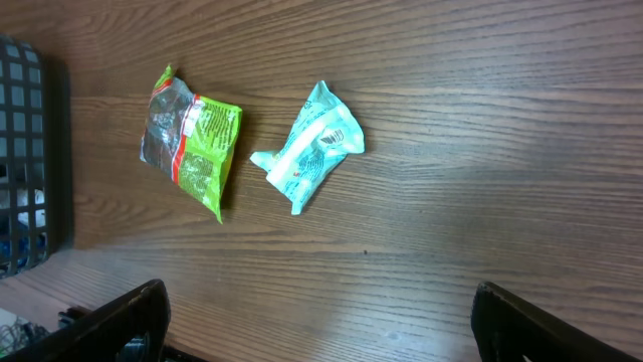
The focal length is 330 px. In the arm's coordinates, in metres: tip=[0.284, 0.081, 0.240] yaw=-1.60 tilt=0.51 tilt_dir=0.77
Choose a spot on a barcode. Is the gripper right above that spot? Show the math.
Barcode: pixel (336, 136)
Where the gripper would land: (413, 196)
Gap right in the picture ≈ -0.071 m
Gap up in the picture ≈ 0.060 m
Picture right, in the arm's axes = (cos(yaw), sin(yaw)) = (cos(-1.60), sin(-1.60)) = (-0.029, -1.000)
Picture up, in the arm's axes = (-sin(yaw), cos(yaw)) = (1.000, -0.029)
Move = gap right × picture right + gap up × picture up = -0.071 × (-0.029, -1.000) + 0.060 × (1.000, -0.029) = (0.062, 0.069) m
Goal = tip + move = (0.284, 0.081) + (0.062, 0.069) = (0.346, 0.150) m
Distance to move = √(0.062² + 0.069²) = 0.093 m
Lined up (within 0.02 m)? 0.093 ≥ 0.02, so no
